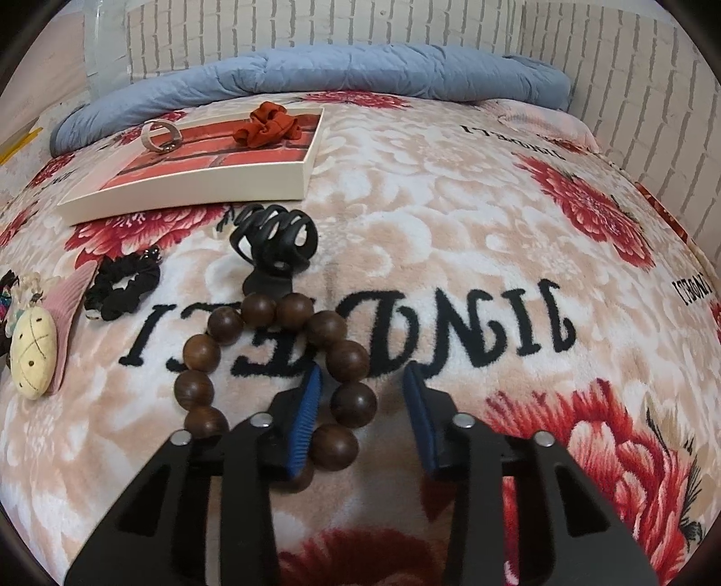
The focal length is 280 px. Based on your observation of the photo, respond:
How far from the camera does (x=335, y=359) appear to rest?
115mm

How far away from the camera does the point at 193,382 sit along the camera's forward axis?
10.1cm

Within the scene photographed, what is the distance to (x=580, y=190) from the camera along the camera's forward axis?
0.339 m

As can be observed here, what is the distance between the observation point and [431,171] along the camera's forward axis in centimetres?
27.4

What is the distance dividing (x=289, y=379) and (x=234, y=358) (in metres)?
0.031

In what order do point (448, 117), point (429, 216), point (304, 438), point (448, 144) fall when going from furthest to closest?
point (448, 117), point (448, 144), point (429, 216), point (304, 438)

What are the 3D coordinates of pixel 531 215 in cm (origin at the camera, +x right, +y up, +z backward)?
(17.4, 8.2, -23.7)

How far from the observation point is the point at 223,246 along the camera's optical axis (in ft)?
0.598

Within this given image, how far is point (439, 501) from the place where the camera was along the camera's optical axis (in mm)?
83

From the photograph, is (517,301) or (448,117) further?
(448,117)

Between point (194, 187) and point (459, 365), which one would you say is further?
point (194, 187)

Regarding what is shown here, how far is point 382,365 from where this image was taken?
126 mm

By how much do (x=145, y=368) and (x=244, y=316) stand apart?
6.6 centimetres

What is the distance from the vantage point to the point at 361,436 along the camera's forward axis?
0.103m

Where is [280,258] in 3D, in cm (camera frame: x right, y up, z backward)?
(-4.2, 1.9, -13.8)

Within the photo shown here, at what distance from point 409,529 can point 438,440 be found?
0.153 feet

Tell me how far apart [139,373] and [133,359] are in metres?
0.012
